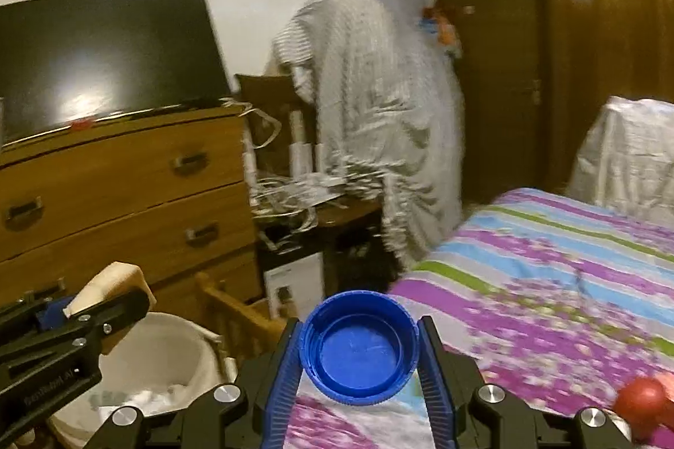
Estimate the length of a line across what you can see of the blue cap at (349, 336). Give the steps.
Real size: about 3.8 cm
Endpoints: (319, 304), (400, 390)
Apparent size = sqrt((400 - 319)^2 + (390 - 304)^2) = 118 px
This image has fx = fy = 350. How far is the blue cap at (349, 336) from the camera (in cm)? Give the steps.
Depth = focal length * real size / apparent size = 350 * 3.8 / 118 = 11.3 cm
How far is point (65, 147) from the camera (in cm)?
52.5
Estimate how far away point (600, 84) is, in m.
1.484
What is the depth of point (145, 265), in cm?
73.7
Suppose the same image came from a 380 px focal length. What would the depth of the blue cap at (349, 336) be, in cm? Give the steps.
Depth = focal length * real size / apparent size = 380 * 3.8 / 118 = 12.2 cm
